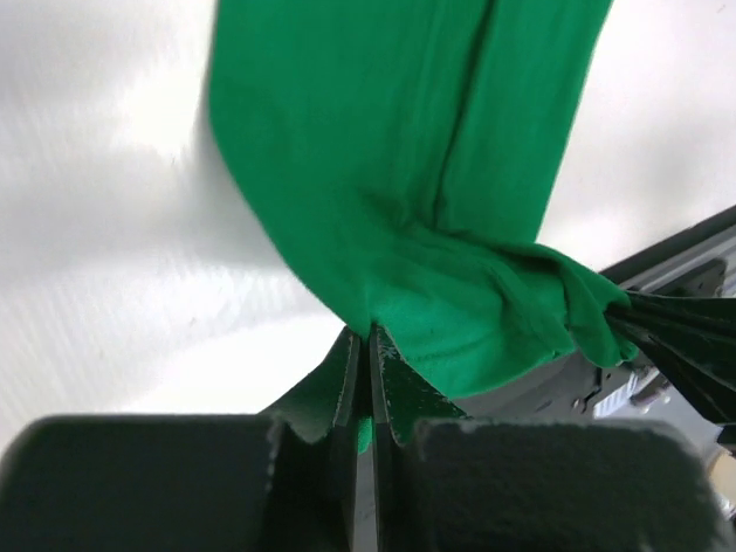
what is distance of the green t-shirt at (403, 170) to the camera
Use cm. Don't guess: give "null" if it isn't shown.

~24.3 centimeters.

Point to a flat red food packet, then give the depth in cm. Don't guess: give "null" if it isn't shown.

null

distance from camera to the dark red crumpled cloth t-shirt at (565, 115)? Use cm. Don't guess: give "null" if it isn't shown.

null

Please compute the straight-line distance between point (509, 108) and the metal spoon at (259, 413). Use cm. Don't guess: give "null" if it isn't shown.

null

